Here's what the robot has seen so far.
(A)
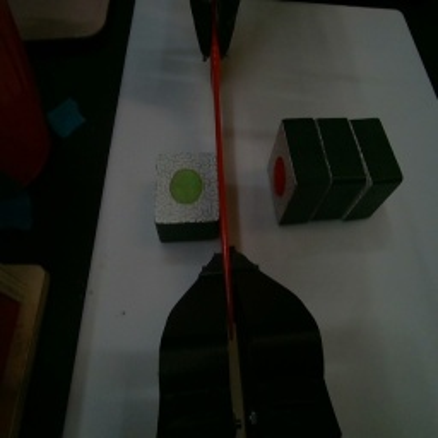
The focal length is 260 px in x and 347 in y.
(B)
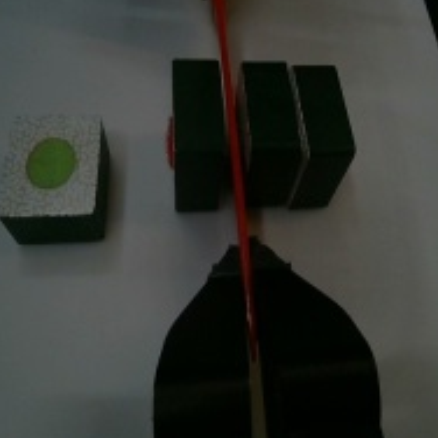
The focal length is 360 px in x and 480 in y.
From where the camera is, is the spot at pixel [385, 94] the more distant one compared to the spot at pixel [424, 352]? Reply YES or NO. YES
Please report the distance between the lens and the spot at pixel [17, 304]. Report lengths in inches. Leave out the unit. 5.2
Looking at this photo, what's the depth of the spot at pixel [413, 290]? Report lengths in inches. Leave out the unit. 5.6
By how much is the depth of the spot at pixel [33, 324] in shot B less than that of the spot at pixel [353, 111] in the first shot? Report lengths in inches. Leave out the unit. 3.2
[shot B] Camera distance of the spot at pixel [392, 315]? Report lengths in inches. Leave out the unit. 5.4
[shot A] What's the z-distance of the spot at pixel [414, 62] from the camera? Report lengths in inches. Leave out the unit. 9.2
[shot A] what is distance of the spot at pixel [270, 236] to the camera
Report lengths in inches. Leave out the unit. 6.6
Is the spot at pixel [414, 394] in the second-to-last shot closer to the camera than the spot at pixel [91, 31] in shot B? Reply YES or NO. YES
